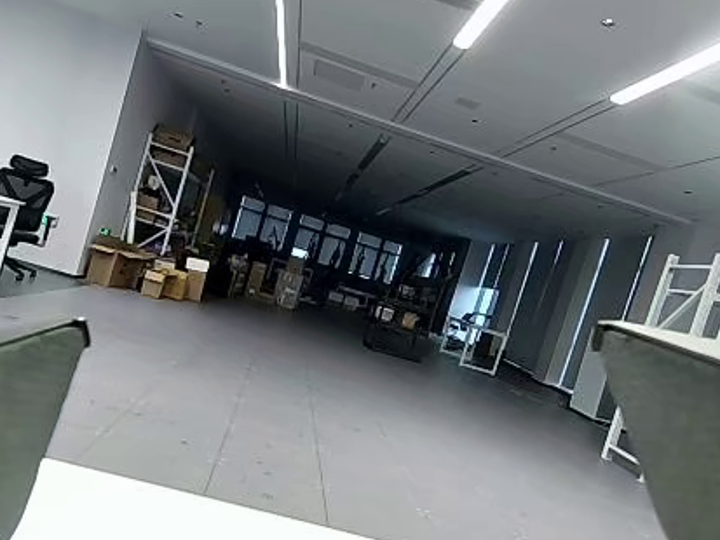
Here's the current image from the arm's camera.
distance from camera to point column 703, row 455:
71 mm.
Euclidean distance point column 703, row 455 to point column 140, row 495:
452 mm.
estimated 3D distance, point column 234, row 514 to point column 0, row 380:
422 mm.
distance from camera to point column 659, row 387:
79 mm.
point column 708, row 443 depth:
69 mm.
